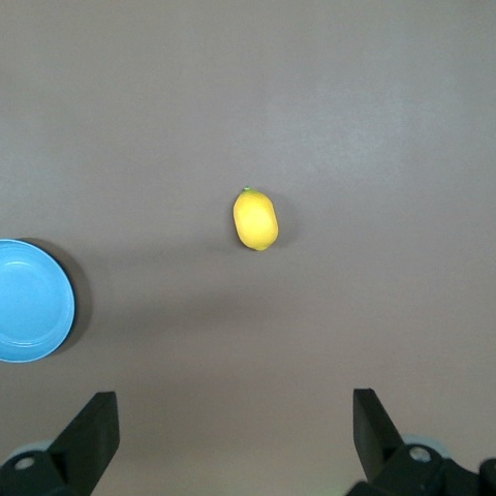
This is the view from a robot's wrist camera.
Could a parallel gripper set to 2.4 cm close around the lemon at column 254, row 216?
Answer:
no
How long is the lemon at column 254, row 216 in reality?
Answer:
around 9.3 cm
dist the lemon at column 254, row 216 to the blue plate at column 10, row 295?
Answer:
around 41.3 cm
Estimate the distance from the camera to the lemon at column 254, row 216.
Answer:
around 55.6 cm
